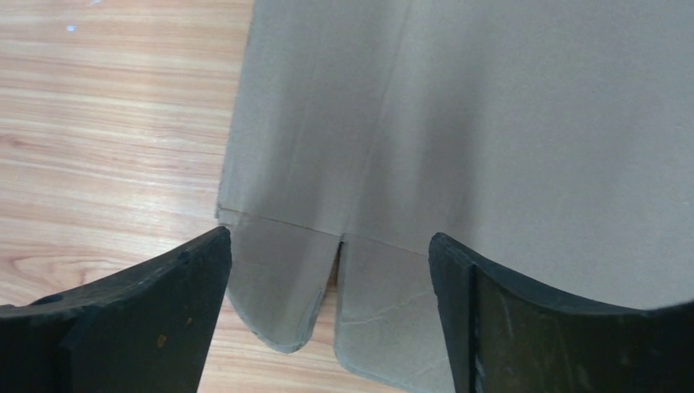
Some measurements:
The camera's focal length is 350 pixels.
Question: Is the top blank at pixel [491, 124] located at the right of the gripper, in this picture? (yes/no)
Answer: Yes

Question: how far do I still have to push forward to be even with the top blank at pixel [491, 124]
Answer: 0.032 m.

